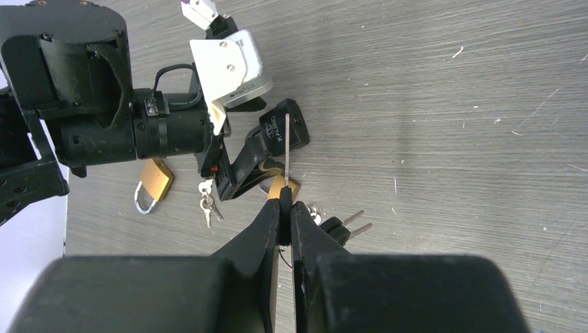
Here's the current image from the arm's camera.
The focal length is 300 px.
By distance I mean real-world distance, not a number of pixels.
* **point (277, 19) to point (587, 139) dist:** 33.5 centimeters
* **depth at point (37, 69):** 17.5 centimeters
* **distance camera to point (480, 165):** 26.4 centimeters
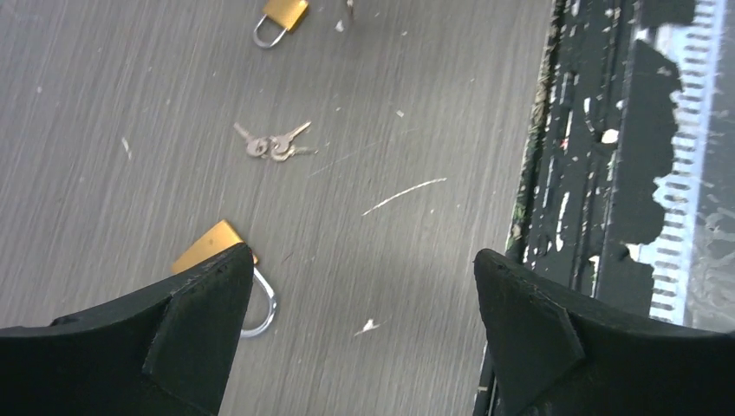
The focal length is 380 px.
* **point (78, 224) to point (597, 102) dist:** 49.9 centimeters
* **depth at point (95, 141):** 37.4 centimeters
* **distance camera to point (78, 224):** 36.5 centimeters
